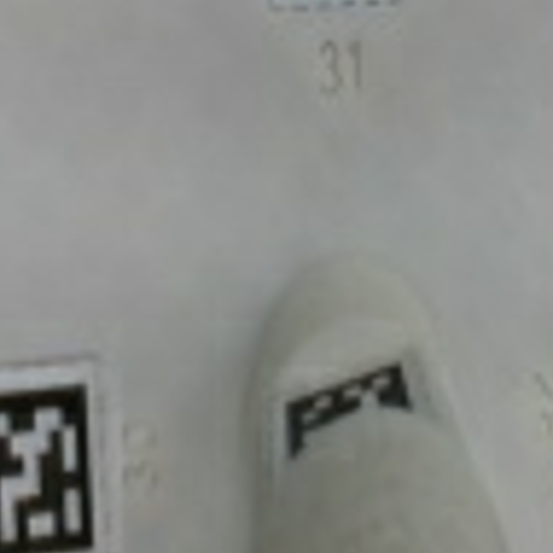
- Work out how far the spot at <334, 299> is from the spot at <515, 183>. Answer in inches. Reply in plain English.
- Looks like 1.6 inches.
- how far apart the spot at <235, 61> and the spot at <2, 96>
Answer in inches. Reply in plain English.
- I'd say 1.8 inches.
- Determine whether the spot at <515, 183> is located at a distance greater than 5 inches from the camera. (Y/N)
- Y
